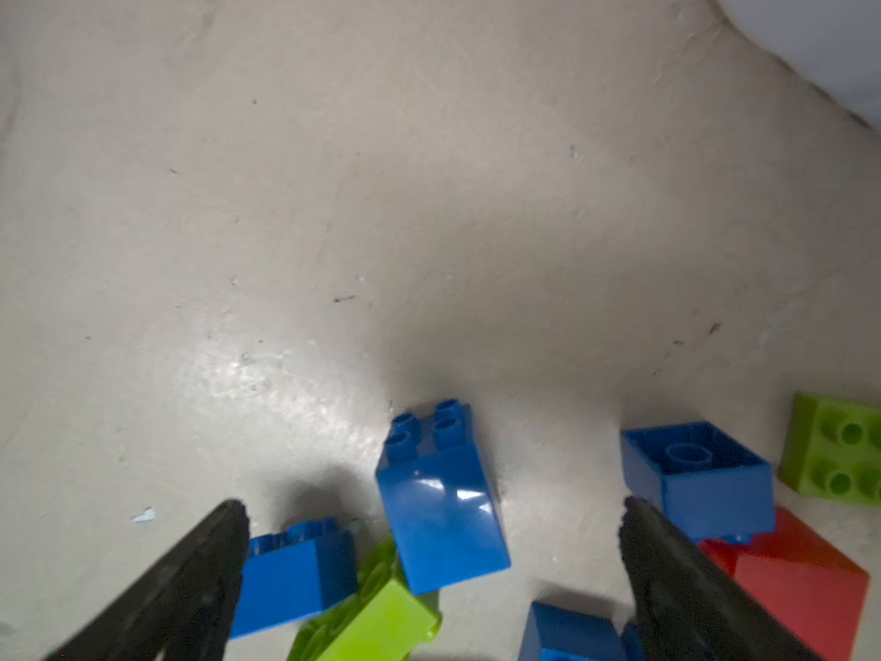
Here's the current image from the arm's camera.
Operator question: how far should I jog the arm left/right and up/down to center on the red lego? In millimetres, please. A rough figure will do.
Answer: 110 to the right and 42 down
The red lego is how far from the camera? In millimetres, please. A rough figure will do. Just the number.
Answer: 127
